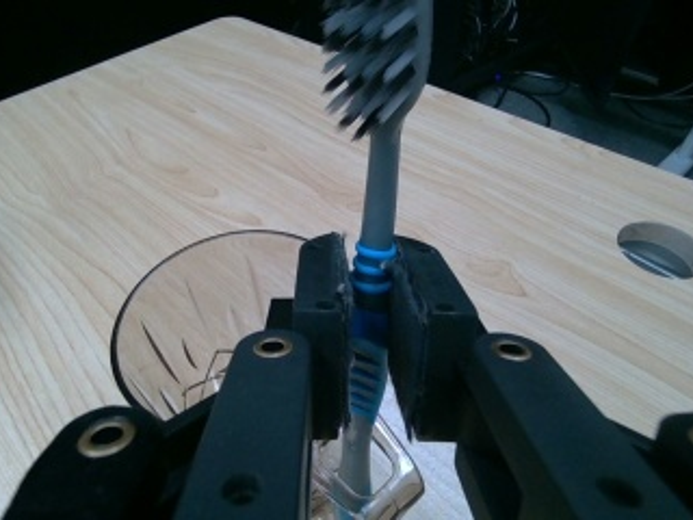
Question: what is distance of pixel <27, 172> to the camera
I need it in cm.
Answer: About 37.0 centimetres.

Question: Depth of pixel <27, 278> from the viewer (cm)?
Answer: About 29.1 centimetres.

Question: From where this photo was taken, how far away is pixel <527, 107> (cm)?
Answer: About 170.8 centimetres.

